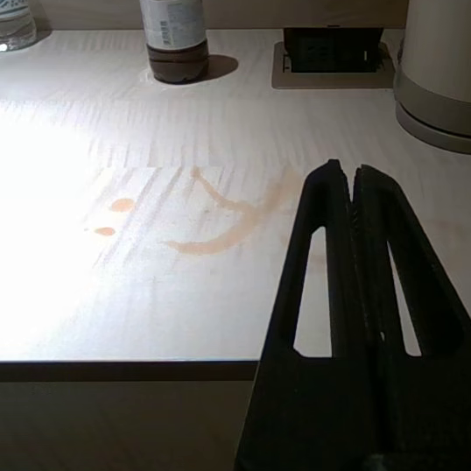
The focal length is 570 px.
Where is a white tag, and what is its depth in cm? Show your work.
Pixel: (173, 24)
Opposite edges: (143, 25), (203, 17)
Span in the image = √((203 - 143)² + (25 - 17)²) = 61 px
True span ≈ 6.0 cm
Depth = focal length × true span / span in the image = 570 × 6.0 / 61 = 56.1 cm
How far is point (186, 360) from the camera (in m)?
0.334
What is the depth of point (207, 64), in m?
0.619
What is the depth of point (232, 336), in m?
0.347
